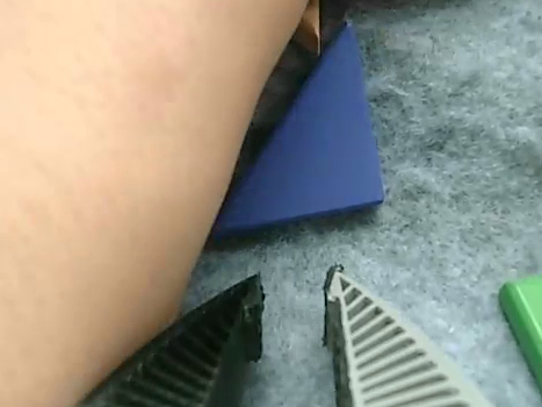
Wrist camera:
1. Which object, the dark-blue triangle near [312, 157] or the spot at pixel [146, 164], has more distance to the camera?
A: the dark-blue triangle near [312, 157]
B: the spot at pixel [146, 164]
A: the dark-blue triangle near [312, 157]
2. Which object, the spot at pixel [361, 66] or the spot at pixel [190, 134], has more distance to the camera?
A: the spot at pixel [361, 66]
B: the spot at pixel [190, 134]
A: the spot at pixel [361, 66]
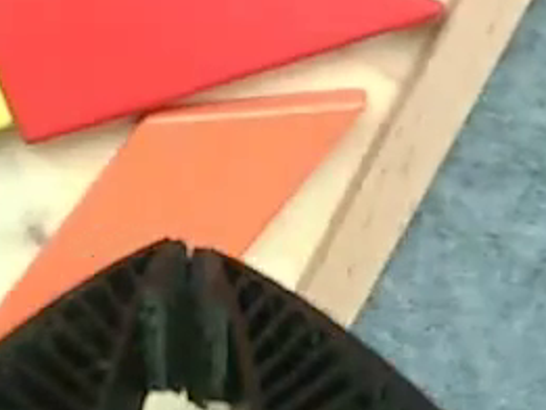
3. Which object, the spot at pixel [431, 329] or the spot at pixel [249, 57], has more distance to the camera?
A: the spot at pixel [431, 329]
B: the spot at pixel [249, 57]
A: the spot at pixel [431, 329]
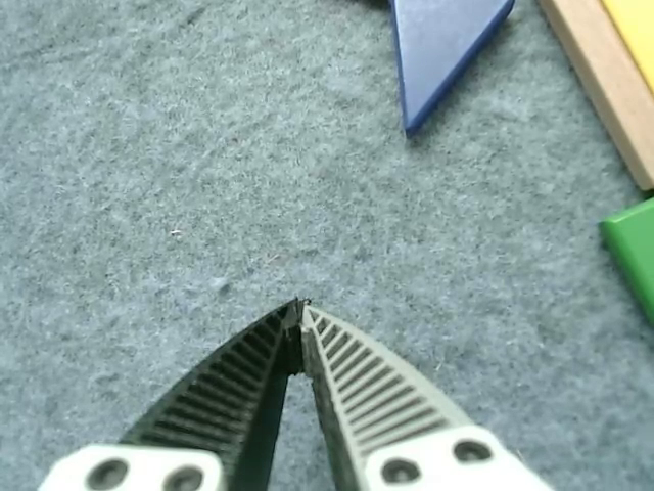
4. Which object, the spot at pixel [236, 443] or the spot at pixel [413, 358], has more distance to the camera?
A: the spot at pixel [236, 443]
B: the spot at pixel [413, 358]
B: the spot at pixel [413, 358]
